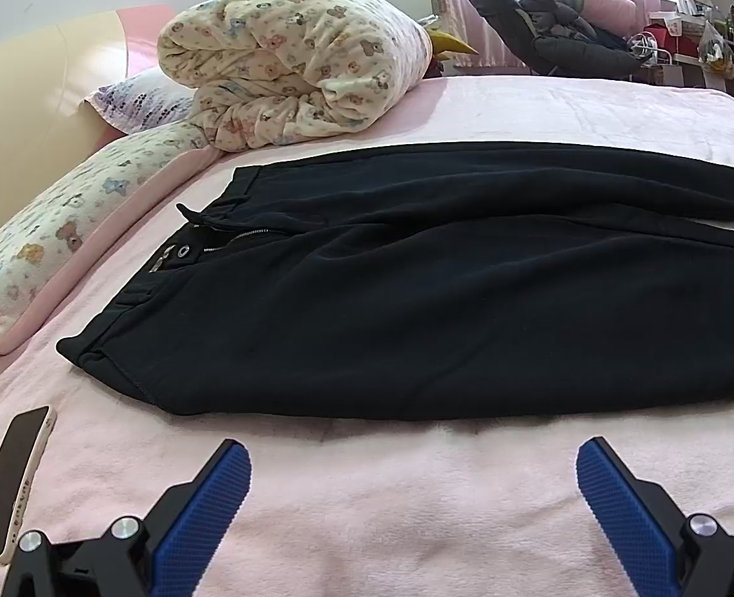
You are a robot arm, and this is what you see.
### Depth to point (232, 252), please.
34.8cm

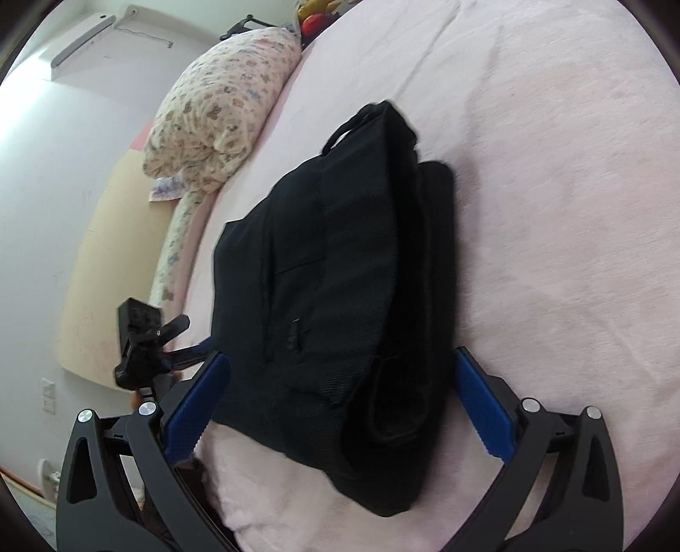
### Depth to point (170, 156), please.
67.7cm

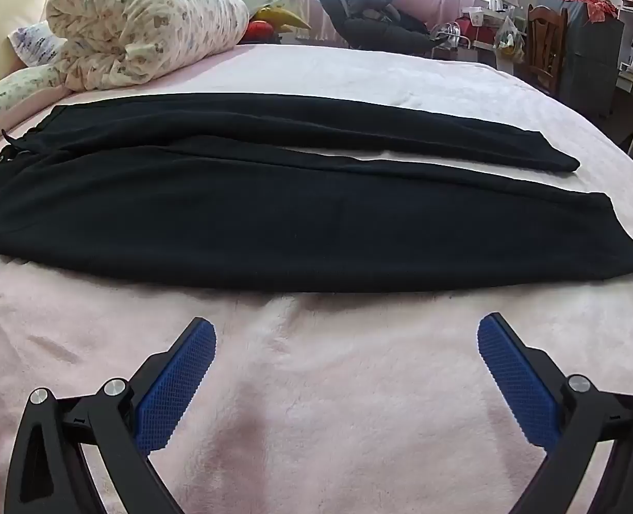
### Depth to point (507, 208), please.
24.3cm

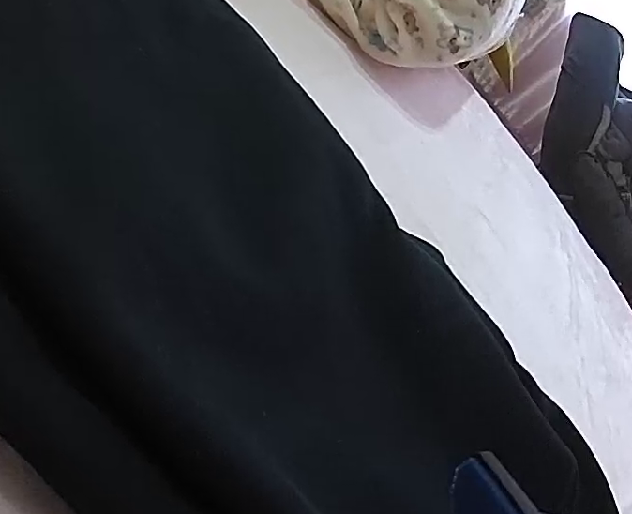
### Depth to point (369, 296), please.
22.3cm

